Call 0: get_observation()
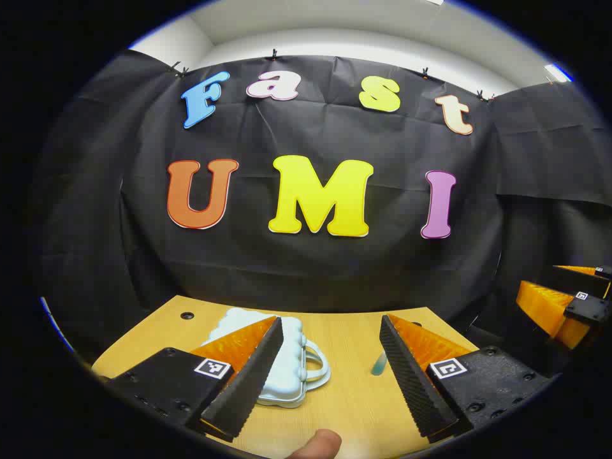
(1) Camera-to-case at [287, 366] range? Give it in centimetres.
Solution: 29.4 cm
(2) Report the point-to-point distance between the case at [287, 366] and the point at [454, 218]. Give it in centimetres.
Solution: 79.3 cm
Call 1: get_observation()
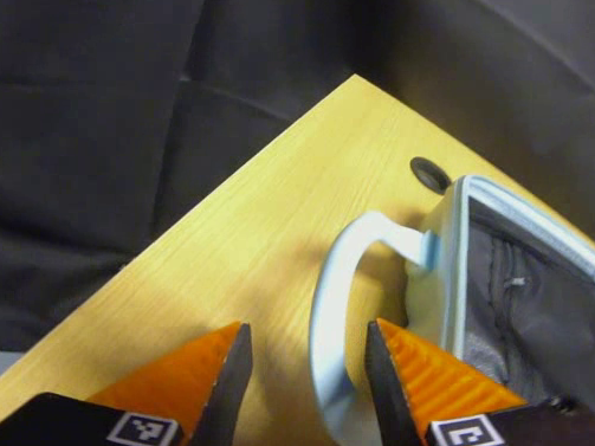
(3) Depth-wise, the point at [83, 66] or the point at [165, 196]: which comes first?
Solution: the point at [83, 66]
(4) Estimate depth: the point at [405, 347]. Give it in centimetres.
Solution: 11.9 cm
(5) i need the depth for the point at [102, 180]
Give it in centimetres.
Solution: 60.5 cm
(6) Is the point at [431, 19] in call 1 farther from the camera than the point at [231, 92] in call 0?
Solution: no
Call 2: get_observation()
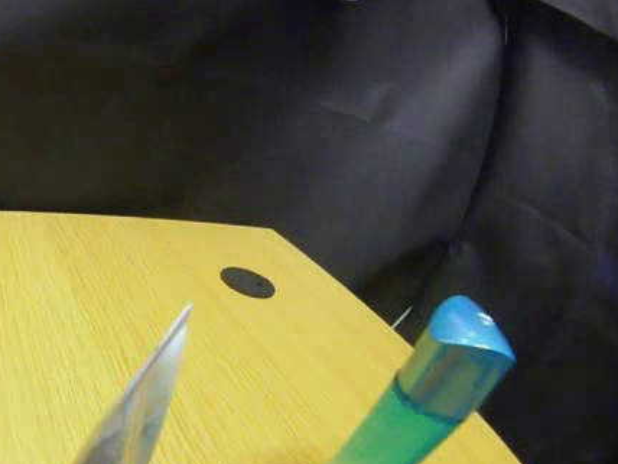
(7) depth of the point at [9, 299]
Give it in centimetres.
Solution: 24.6 cm
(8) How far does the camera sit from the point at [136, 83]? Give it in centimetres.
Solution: 40.7 cm
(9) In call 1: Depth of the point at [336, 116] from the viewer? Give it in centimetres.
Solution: 33.2 cm
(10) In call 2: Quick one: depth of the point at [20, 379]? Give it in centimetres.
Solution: 19.0 cm
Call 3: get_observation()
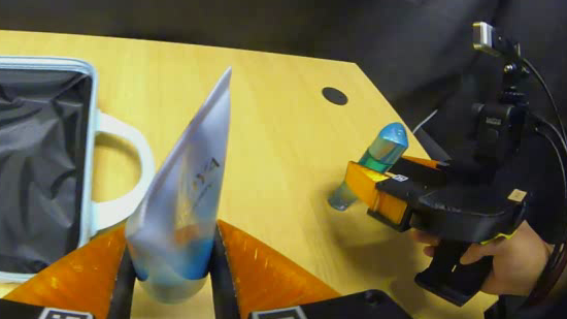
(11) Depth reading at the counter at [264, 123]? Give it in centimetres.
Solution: 48.2 cm
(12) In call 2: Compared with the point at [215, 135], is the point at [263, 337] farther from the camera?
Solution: no
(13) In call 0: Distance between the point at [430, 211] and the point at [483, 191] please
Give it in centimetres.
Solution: 32.4 cm
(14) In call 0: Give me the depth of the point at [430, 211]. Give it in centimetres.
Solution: 64.7 cm
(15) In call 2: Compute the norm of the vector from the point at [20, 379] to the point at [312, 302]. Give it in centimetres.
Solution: 28.1 cm
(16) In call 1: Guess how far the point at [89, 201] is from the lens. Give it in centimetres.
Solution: 62.9 cm
